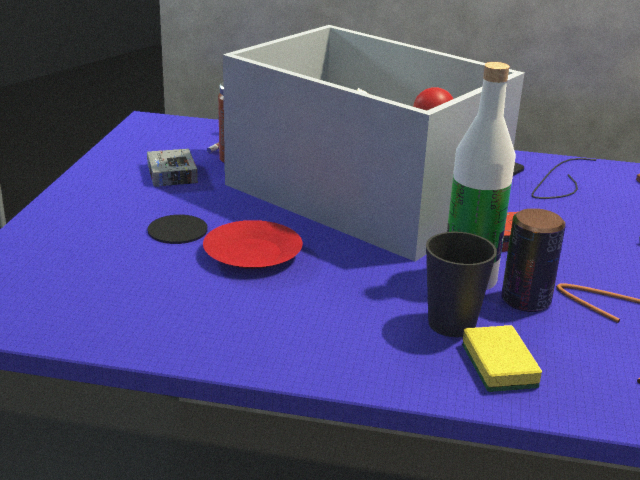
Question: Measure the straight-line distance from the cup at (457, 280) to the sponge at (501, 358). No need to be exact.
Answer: 0.1 m

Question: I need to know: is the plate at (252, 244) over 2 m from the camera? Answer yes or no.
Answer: no

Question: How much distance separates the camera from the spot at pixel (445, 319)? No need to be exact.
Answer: 1.1 m

